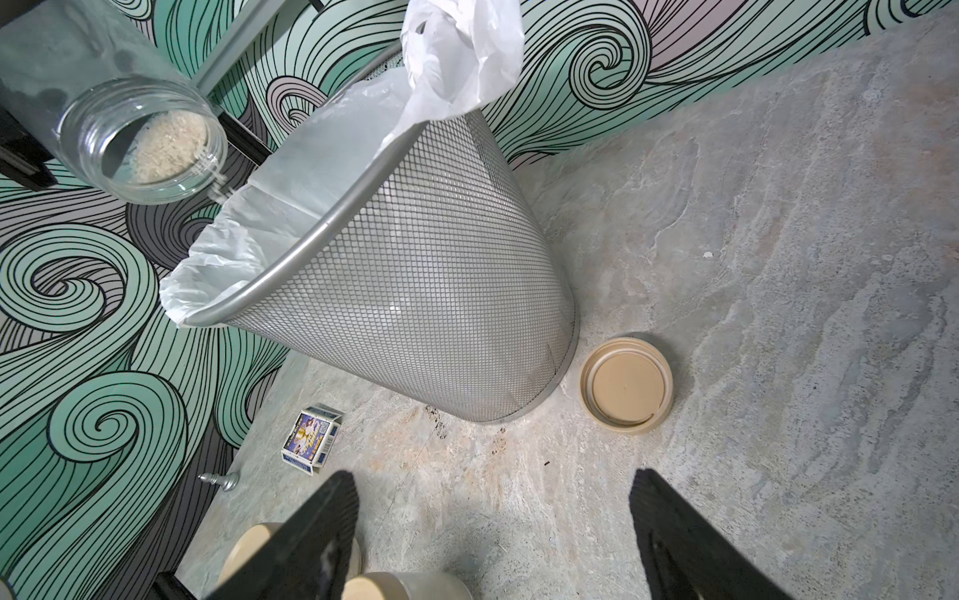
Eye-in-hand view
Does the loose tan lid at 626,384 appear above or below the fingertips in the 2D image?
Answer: Above.
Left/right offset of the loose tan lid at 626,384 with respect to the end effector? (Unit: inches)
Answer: Right: 5.1 inches.
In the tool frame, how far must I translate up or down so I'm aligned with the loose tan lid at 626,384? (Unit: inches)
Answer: Down: 4.9 inches.
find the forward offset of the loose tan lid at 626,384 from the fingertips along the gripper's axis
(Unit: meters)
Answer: ~0.192 meters.
